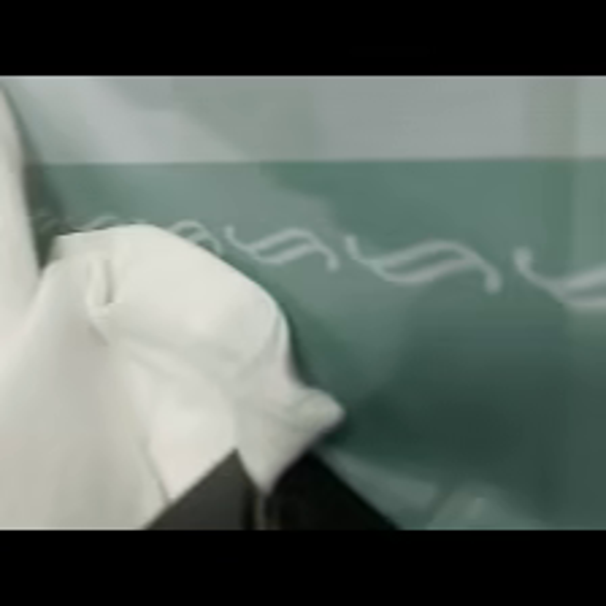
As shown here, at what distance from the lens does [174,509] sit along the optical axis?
0.456ft

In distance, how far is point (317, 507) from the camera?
14.3 centimetres
